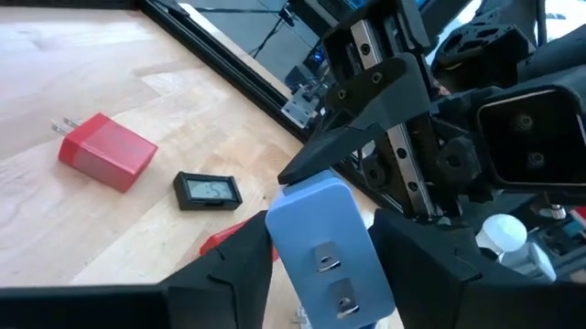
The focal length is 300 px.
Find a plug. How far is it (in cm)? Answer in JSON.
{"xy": [103, 150], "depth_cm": 23.1}
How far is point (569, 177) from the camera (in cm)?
12.7
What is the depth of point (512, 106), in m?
0.14
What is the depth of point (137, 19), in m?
0.46
